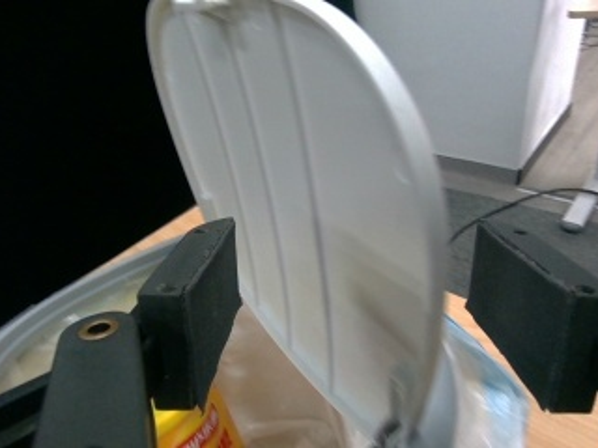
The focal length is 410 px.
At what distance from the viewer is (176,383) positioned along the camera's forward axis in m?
0.072

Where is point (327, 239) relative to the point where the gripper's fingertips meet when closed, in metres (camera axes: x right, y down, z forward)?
(-0.005, -0.001, 0.017)

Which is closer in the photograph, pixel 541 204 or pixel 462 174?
pixel 541 204

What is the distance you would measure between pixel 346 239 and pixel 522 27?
5.173 feet

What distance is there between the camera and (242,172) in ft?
0.573

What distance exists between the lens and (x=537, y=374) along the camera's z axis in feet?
0.239

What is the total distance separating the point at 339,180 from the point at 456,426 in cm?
9.4

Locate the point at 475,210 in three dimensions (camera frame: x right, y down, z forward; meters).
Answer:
(0.693, -0.055, 1.558)

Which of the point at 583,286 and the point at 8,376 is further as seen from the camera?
the point at 8,376

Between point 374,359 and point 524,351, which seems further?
point 374,359

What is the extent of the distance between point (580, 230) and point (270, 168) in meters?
1.563

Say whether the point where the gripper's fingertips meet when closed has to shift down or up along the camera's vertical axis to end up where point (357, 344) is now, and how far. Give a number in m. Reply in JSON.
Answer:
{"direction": "down", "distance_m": 0.036}

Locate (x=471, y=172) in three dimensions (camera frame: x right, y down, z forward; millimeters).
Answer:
(753, -224, 1729)

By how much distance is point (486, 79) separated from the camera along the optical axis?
1.487m

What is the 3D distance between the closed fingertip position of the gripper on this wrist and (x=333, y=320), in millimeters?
48

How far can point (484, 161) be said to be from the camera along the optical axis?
1679 millimetres

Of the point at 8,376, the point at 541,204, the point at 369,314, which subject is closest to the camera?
the point at 369,314

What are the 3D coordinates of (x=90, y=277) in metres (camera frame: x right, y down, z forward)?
(-0.113, 0.029, 0.225)

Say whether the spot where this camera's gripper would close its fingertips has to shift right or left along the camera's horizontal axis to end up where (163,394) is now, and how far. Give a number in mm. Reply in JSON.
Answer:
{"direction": "left", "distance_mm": 38}

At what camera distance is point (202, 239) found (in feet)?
0.289

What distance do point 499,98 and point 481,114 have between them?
0.315ft

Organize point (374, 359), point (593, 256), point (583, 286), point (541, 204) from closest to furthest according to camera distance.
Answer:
point (583, 286)
point (374, 359)
point (593, 256)
point (541, 204)

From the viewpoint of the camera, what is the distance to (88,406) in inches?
2.00

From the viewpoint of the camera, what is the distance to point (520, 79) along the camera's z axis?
1422 mm

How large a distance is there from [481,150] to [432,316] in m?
1.771

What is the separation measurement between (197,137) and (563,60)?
1.955m

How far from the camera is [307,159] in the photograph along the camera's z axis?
12.8cm
